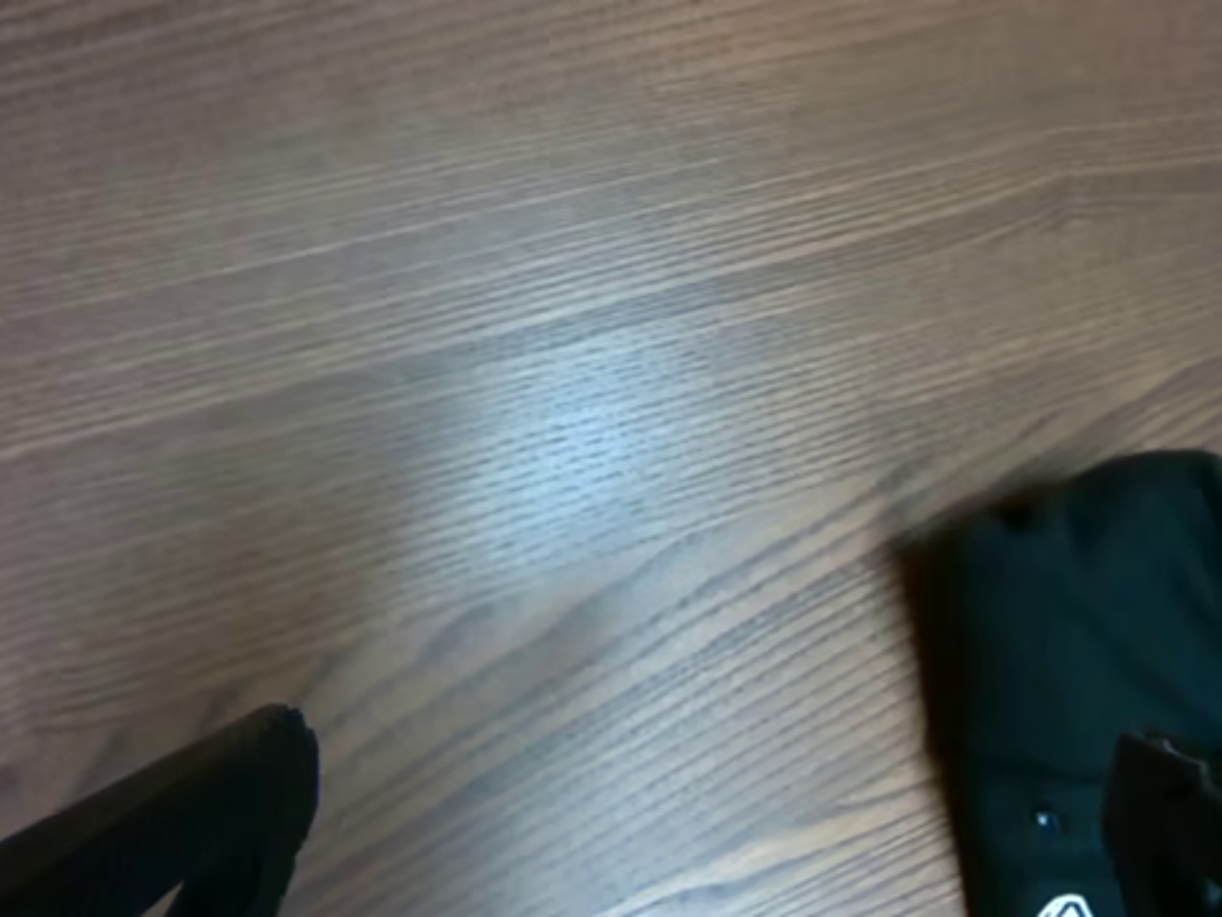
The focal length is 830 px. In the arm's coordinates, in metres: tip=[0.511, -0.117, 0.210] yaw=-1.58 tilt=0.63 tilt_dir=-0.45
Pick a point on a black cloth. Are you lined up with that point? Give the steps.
Black cloth: pixel (1139, 625)
Going straight down, the gripper lands at: (534, 612)
Offset right in the picture ≈ 0.225 m
Offset up in the picture ≈ -0.005 m
Picture right, in the arm's axes = (cos(yaw), sin(yaw)) = (cos(-1.58), sin(-1.58)) = (-0.009, -1.000)
Picture up, in the arm's axes = (-sin(yaw), cos(yaw)) = (1.000, -0.009)
Move = offset right × picture right + offset up × picture up = 0.225 × (-0.009, -1.000) + (-0.005) × (1.000, -0.009) = (-0.007, -0.225) m
Goal = tip + move = (0.511, -0.117) + (-0.007, -0.225) = (0.504, -0.342) m
Distance to move = √((-0.007)² + (-0.225)²) = 0.225 m
Lined up (within 0.02 m)? 0.225 ≥ 0.02, so no
